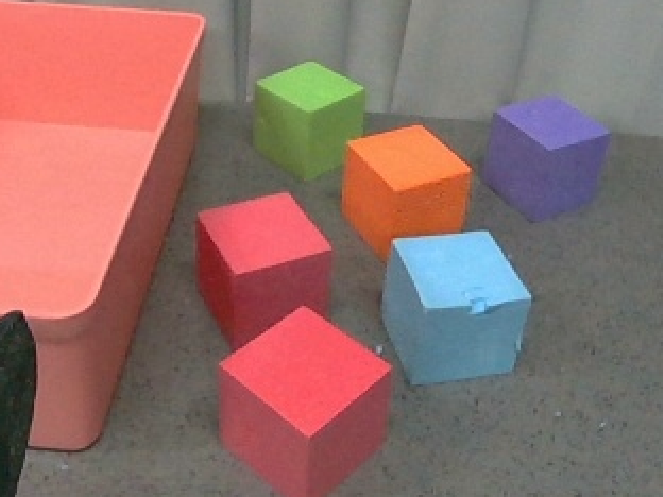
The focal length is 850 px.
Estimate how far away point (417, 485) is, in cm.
41.2
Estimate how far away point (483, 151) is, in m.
0.686
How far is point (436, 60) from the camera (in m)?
0.696
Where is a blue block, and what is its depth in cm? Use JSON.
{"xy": [455, 300], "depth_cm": 44.0}
